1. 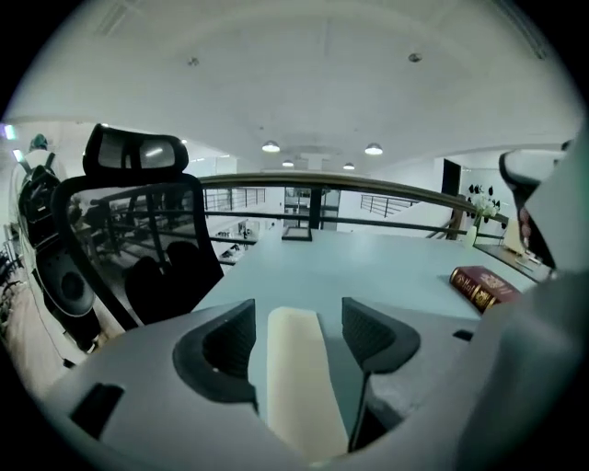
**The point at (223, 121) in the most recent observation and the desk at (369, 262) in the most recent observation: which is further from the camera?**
point at (223, 121) in the most recent observation

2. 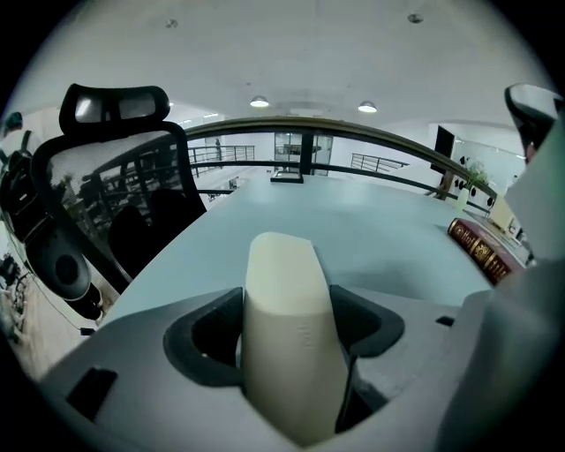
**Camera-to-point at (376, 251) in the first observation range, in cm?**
43.1

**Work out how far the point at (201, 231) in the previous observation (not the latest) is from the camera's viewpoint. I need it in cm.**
50.6

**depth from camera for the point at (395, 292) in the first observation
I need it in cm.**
23.5

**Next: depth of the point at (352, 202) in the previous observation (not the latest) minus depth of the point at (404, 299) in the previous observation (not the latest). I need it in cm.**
627.8

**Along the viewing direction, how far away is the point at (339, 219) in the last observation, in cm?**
22.9

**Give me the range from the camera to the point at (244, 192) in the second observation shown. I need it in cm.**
33.9

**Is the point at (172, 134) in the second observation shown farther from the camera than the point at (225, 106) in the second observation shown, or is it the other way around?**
point at (225, 106) in the second observation shown

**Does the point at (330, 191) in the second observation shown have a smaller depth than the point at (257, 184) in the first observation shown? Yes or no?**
yes

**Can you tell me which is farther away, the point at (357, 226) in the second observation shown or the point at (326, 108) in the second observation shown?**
point at (326, 108) in the second observation shown

